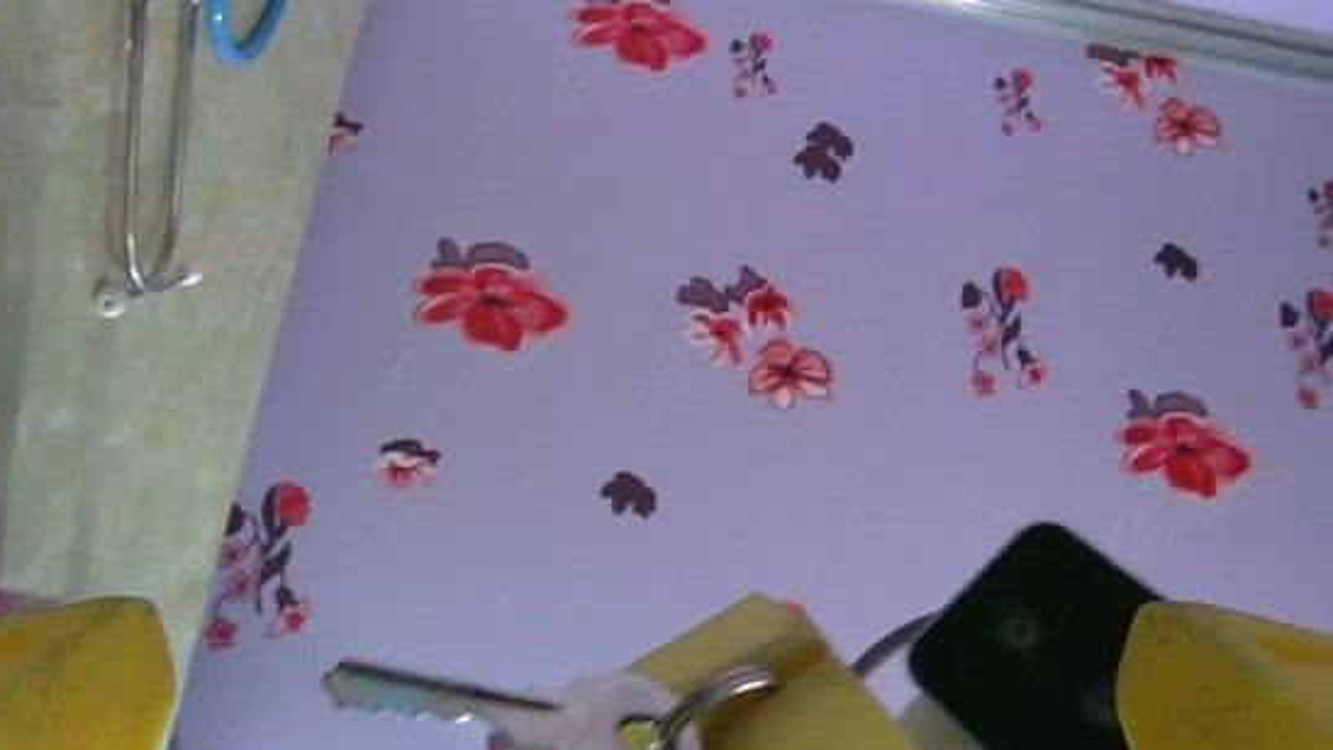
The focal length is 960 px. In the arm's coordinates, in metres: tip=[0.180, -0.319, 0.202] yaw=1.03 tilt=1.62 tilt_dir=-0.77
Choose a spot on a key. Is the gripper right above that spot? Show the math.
Key: at (578, 736)
Spot straight below the gripper: (642, 590)
Offset right in the image ≈ -0.015 m
Offset up in the image ≈ 0.009 m (measured parallel to the ground, though from here the point appears below the landing spot)
Image right, in the arm's axes = (cos(yaw), sin(yaw)) = (cos(1.03), sin(1.03)) = (0.515, 0.857)
Image up, in the arm's axes = (-sin(yaw), cos(yaw)) = (-0.857, 0.515)
Move = offset right · image right + offset up · image up = -0.015 · (0.515, 0.857) + 0.009 · (-0.857, 0.515) = (-0.015, -0.008) m
Target = tip + move = (0.180, -0.319) + (-0.015, -0.008) = (0.165, -0.327) m
Distance to move = √((-0.015)² + (-0.008)²) = 0.017 m
Lined up (within 0.02 m)? 0.017 < 0.02, so yes
